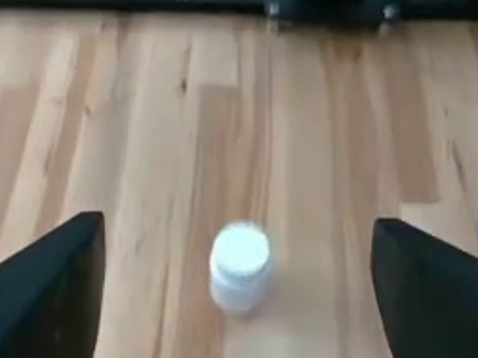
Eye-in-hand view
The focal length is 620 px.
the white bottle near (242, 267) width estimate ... 39mm
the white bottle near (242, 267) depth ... 385mm
